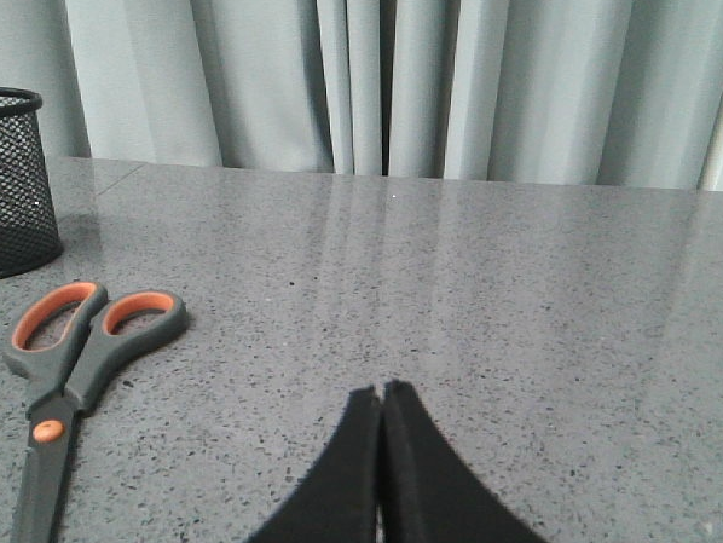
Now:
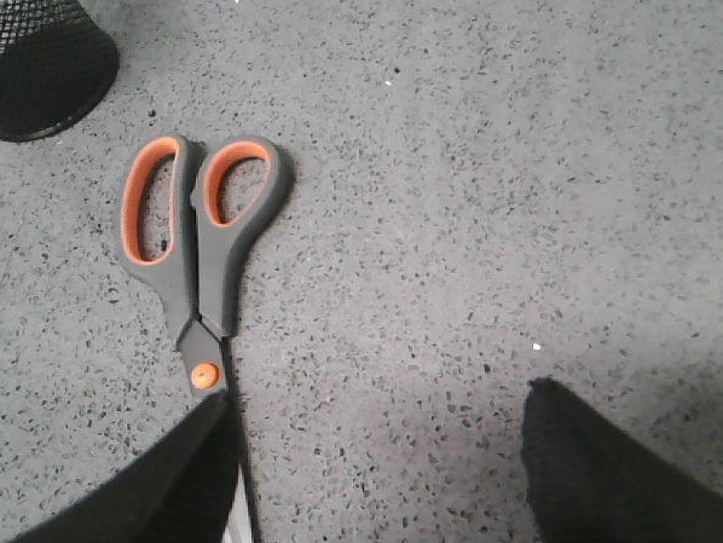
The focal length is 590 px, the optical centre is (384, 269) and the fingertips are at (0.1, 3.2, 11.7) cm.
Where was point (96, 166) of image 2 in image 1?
[7, 303]
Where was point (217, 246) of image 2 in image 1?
[102, 346]
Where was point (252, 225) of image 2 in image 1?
[140, 339]
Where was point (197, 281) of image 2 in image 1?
[73, 367]
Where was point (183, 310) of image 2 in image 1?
[51, 382]
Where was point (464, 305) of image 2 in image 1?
[316, 412]
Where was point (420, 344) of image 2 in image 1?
[270, 433]
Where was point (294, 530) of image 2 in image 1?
out of view
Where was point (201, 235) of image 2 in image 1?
[90, 340]
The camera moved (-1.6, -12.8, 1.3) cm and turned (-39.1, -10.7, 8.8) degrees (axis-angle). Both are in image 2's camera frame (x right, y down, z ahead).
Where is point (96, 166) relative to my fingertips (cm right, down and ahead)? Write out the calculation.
Same point in image 1: (7, 303)
Lens distortion: small
Without the rotation = (7, 303) rotated by (39.1, 10.7, -8.8) degrees = (76, -73)
Parallax in y = -73 - 166 = -239 px
Pixels from centre = -73 - 269 = -342 px
Depth = (focal length × move down - pixels from centre × move ahead) / parallax = (590 × (-12.8) - (-342) × 1.3) / (-239) = (-7552 - (-444.6)) / (-239) = -7107.4 / (-239) = 29.7 cm
Right of the camera ≈ -14.3 cm
Down from the camera ≈ -5.1 cm
From the fingertips = (right, down, depth) - fingertips = (-14.3, -5.1, 29.7) - (0.1, 3.2, 11.7) = (-14.4, -8.3, 18.0) cm
Between the fingers? no
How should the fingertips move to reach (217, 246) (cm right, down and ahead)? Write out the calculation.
Same point in image 1: (102, 346)
Lens distortion: small
Without the rotation = (102, 346) rotated by (39.1, 10.7, -8.8) degrees = (186, -43)
Parallax in y = -43 - 246 = -289 px
Pixels from centre = -43 - 269 = -312 px
Depth = (focal length × move down - pixels from centre × move ahead) / parallax = (590 × (-12.8) - (-312) × 1.3) / (-289) = (-7552 - (-405.6)) / (-289) = -7146.4 / (-289) = 24.7 cm
Right of the camera = (x - centre x) × depth / focal length = (217 - 384) × 24.7 / 590 = -7.0 cm
Down from the camera = (y - centre y) × depth / focal length = (246 - 269) × 24.7 / 590 = -1.0 cm
From the fingertips = (right, down, depth) - fingertips = (-7.0, -1.0, 24.7) - (0.1, 3.2, 11.7) = (-7.1, -4.2, 13.0) cm
Between the fingers? no
